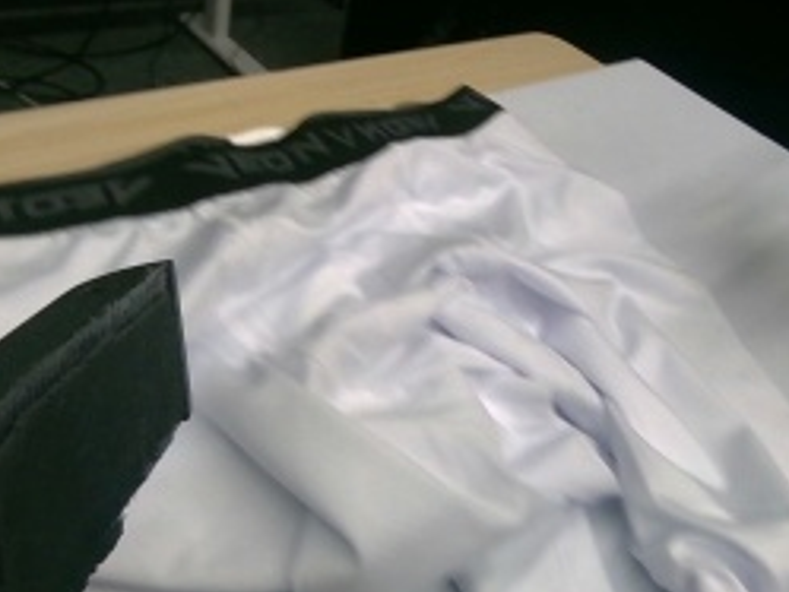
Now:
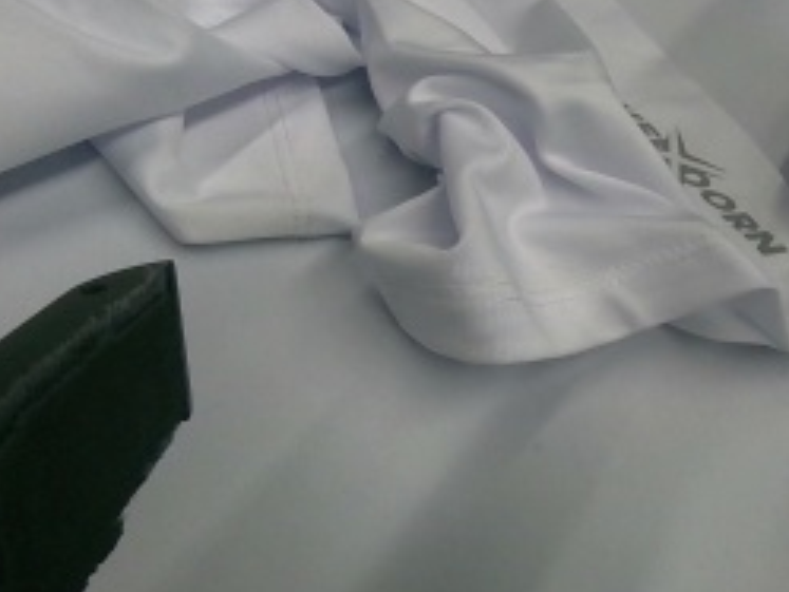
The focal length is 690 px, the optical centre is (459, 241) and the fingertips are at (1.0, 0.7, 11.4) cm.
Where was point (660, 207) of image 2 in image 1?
out of view
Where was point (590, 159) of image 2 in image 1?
out of view
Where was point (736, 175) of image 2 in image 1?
out of view
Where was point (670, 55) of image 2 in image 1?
out of view
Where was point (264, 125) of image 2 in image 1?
[549, 542]
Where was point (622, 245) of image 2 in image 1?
out of view
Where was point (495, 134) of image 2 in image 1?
out of view
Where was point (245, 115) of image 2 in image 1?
[536, 537]
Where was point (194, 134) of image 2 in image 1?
[506, 555]
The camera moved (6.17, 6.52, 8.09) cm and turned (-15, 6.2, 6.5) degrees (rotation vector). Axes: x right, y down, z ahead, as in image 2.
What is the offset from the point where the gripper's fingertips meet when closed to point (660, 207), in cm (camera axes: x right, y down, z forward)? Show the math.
In image 1: out of view, so can't triangulate
Estimated depth ≈ 16.1 cm
Right of the camera = (x - centre x) * depth / focal length = (660 - 459) * 16.1 / 690 = 4.7 cm
Down from the camera = (y - centre y) * depth / focal length = (207 - 241) * 16.1 / 690 = -0.8 cm
Offset = (right, down, depth) - fingertips = (4.7, -0.8, 16.1) - (1.0, 0.7, 11.4) = (3.7, -1.5, 4.7) cm
Is that point where the fingertips would close? no
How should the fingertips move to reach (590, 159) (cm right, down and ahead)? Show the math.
In image 1: out of view, so can't triangulate
Estimated depth ≈ 16.3 cm
Right of the camera = (x - centre x) * depth / focal length = (590 - 459) * 16.3 / 690 = 3.1 cm
Down from the camera = (y - centre y) * depth / focal length = (159 - 241) * 16.3 / 690 = -1.9 cm
Offset = (right, down, depth) - fingertips = (3.1, -1.9, 16.3) - (1.0, 0.7, 11.4) = (2.1, -2.6, 4.9) cm
Is that point where the fingertips would close? no
